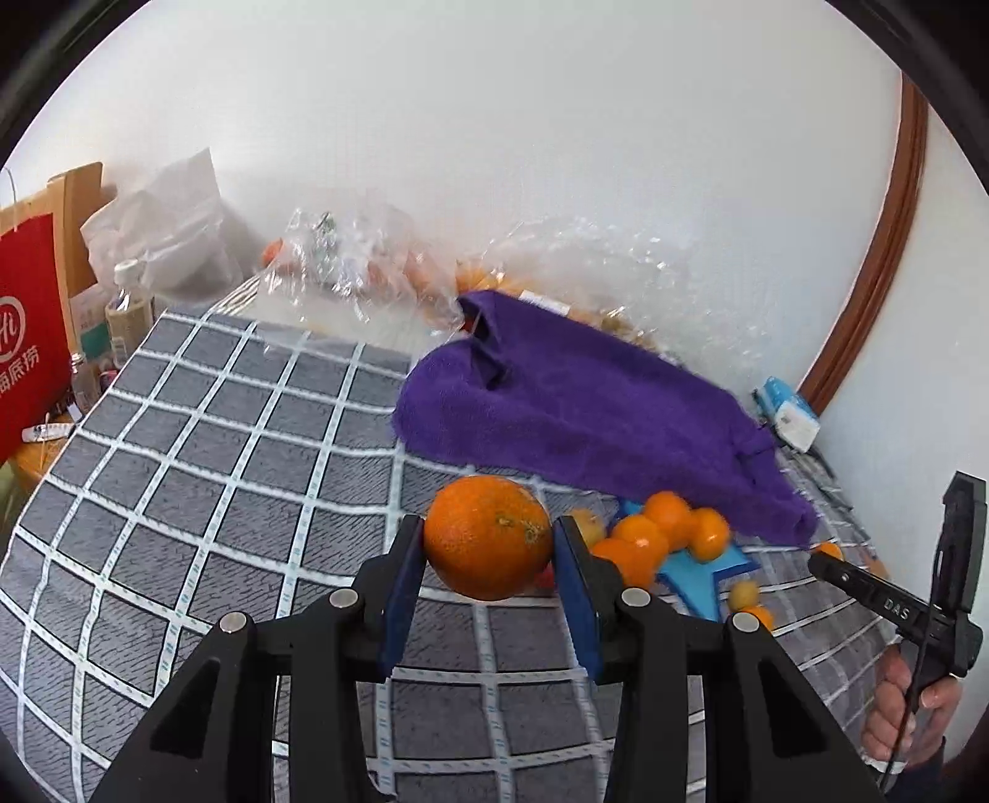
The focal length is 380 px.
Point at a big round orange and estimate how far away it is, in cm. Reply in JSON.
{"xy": [486, 533], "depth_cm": 10.1}
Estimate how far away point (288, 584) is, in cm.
13.3
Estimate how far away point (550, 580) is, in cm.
17.0
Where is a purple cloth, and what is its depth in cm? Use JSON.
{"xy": [544, 394], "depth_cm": 30.4}
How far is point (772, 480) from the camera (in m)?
0.299
